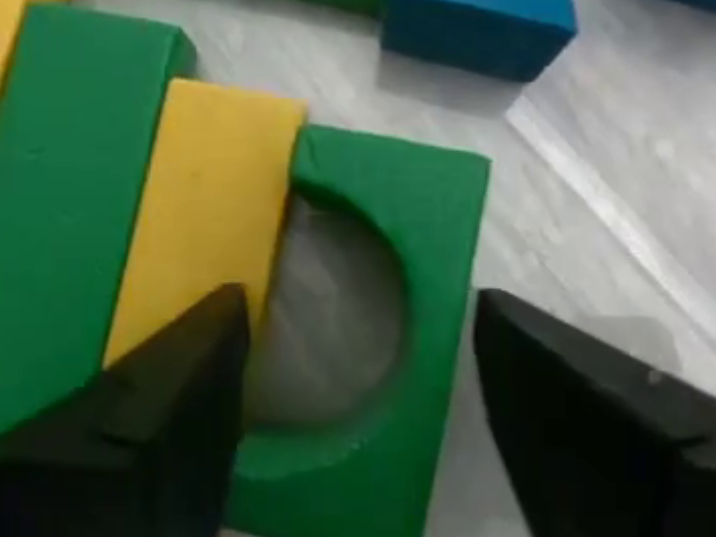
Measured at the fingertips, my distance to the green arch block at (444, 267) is 2.1 centimeters.
